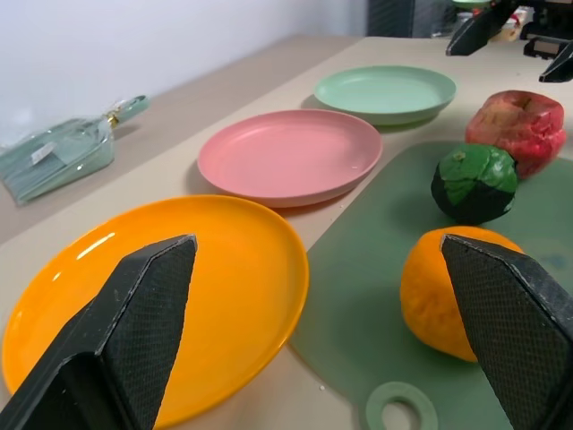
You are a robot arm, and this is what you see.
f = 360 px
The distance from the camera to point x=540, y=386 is 6 cm.
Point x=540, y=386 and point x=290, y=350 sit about 16 cm from each other.
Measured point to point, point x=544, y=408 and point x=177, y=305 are 8 cm apart.
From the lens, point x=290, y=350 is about 21 cm away.
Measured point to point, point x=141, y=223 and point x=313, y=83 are 41 cm apart.
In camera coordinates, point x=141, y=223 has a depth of 31 cm.
